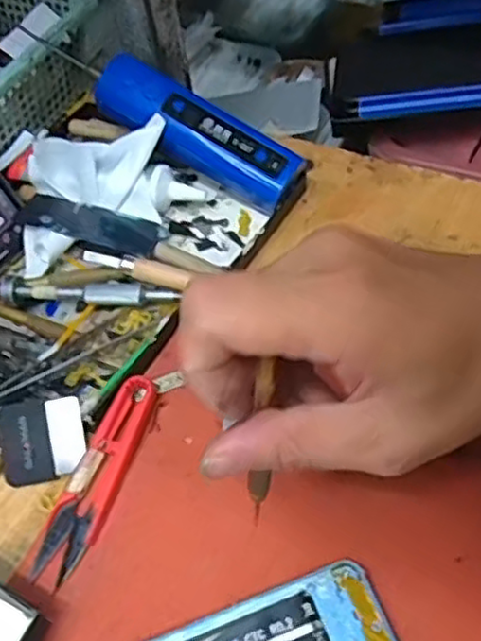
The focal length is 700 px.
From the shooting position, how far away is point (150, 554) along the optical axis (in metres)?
0.303

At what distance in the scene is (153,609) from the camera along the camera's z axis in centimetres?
28.8

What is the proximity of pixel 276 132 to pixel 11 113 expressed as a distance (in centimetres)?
22.0

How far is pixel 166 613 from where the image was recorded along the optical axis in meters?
0.287

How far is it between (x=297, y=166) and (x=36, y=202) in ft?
0.514

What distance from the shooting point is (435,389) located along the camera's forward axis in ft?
0.713

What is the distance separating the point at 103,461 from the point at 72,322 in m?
0.093

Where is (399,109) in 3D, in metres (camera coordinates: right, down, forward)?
(0.104, -0.138, 0.455)

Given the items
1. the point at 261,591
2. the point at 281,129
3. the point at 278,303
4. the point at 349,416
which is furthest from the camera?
the point at 281,129

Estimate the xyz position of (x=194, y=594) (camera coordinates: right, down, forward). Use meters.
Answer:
(-0.019, 0.114, 0.291)

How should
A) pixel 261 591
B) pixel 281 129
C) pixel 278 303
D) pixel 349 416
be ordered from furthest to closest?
pixel 281 129 → pixel 261 591 → pixel 349 416 → pixel 278 303

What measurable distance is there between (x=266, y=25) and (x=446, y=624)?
23.48 inches

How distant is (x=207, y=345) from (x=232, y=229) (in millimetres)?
219

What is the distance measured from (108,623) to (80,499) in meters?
0.056

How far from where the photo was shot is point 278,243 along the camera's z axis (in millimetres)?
411

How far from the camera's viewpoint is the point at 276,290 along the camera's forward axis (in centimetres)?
20.2

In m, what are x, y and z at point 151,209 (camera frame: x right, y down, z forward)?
(-0.053, -0.066, 0.411)

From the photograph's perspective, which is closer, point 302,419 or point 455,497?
point 302,419

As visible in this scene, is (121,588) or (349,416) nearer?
(349,416)

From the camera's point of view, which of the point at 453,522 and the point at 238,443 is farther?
the point at 453,522

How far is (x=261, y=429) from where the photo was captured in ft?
0.763

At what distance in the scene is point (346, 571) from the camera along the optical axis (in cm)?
28.2

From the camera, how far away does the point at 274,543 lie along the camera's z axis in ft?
0.985
